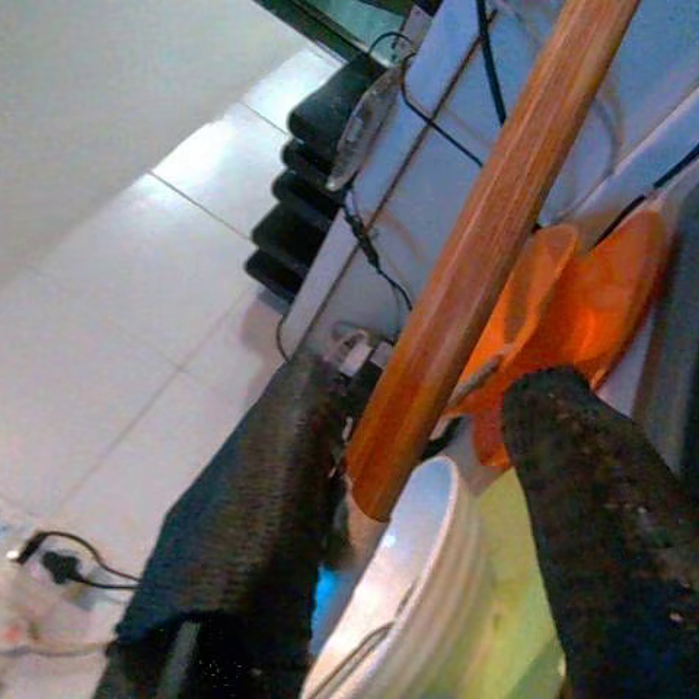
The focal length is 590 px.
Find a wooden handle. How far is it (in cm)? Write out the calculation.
Pixel: (504, 235)
Edges: (452, 234), (513, 264)
Span in the image = √((513 − 452)² + (264 − 234)²) = 68 px
Actual span ≈ 1.2 cm
Depth = focal length × actual span ÷ span in the image = 590 × 1.2 ÷ 68 = 10.4 cm
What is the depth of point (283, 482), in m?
0.066
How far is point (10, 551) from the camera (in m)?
0.697
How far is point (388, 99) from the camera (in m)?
0.500
